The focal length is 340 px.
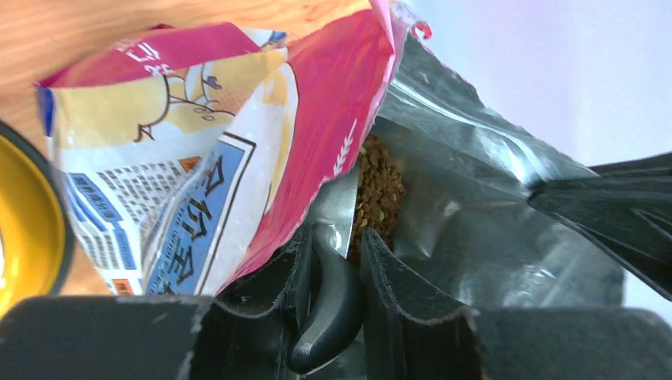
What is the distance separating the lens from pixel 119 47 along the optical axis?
0.630 ft

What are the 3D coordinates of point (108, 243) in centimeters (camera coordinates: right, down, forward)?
(-13.9, 3.0, 20.1)

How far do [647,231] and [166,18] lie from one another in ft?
1.208

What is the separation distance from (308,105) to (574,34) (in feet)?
1.703

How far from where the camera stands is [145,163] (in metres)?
0.162

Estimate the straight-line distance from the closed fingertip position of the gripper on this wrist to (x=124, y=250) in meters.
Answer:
0.138

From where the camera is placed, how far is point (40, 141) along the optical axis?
25.4 cm

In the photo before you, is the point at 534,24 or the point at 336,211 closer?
the point at 336,211

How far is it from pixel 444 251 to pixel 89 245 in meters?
0.237

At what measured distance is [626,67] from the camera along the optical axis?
450mm

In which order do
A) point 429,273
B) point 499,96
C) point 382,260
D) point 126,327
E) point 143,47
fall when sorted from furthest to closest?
point 499,96 → point 429,273 → point 143,47 → point 382,260 → point 126,327

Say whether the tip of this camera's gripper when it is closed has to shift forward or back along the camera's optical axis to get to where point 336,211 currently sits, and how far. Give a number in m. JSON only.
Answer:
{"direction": "forward", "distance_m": 0.021}

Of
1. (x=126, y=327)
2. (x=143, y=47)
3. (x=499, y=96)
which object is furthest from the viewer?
(x=499, y=96)

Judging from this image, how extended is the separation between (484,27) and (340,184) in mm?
496

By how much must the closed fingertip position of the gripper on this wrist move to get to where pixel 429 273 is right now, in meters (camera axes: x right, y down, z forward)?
(0.069, 0.045, 0.114)

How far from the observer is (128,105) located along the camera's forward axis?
14.9 cm

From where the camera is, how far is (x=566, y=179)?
0.142m

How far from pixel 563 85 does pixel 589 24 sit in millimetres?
87

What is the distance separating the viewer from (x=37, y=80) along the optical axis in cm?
25.1

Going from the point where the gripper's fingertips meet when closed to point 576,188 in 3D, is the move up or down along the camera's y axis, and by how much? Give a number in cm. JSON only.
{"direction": "up", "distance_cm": 1.9}

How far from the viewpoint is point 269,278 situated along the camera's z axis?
0.088 meters

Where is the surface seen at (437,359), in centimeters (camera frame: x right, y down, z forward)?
(1.2, 2.1, 4.4)

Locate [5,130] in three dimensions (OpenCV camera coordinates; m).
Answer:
(-0.238, -0.045, 0.240)

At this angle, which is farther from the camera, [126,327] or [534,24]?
[534,24]

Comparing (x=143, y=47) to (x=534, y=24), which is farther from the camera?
(x=534, y=24)

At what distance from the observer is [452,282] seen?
24.4 cm

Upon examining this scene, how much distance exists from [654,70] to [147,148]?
579mm
